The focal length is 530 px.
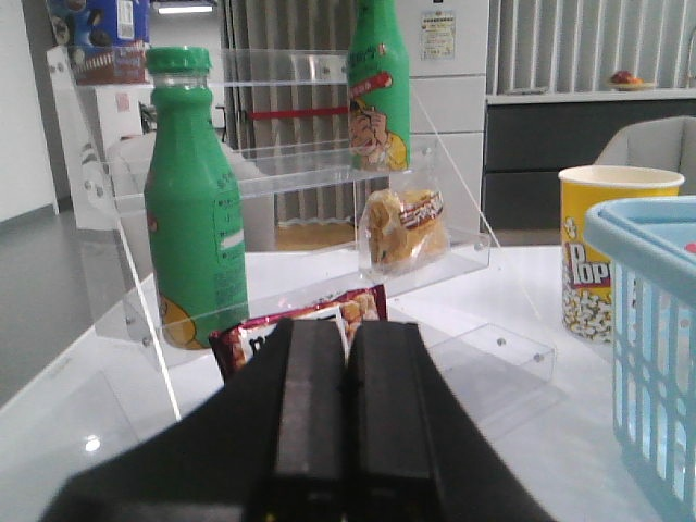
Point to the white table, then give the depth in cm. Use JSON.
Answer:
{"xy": [512, 436], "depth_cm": 43.9}

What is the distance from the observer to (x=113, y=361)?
581 mm

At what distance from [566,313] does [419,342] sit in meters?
0.566

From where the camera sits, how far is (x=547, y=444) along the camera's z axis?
0.429m

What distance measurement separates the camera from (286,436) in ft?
0.250

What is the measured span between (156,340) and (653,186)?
0.475 meters

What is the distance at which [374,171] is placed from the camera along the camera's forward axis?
21.72 inches

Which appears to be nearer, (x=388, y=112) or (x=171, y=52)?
(x=171, y=52)

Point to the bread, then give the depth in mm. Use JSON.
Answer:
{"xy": [401, 227], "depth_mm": 484}

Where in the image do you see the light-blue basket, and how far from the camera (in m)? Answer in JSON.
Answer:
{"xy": [653, 347], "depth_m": 0.334}

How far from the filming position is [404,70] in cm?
53.5

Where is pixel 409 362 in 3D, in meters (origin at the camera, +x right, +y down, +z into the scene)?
(0.011, 0.023, 0.098)

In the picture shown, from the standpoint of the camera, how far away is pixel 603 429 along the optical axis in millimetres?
445

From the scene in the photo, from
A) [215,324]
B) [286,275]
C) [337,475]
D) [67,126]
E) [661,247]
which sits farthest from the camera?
[286,275]

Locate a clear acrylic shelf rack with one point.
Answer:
[315, 166]

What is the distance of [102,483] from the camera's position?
61 mm

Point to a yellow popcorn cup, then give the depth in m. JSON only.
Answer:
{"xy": [585, 261], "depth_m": 0.571}

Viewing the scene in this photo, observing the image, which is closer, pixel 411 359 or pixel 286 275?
pixel 411 359

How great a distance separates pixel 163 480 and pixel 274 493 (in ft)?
0.046

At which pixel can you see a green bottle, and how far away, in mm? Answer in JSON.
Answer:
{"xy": [196, 207], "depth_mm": 359}

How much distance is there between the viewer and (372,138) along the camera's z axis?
21.39 inches

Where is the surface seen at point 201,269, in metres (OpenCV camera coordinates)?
(-0.102, 0.022, 0.370)

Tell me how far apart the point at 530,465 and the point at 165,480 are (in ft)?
1.324
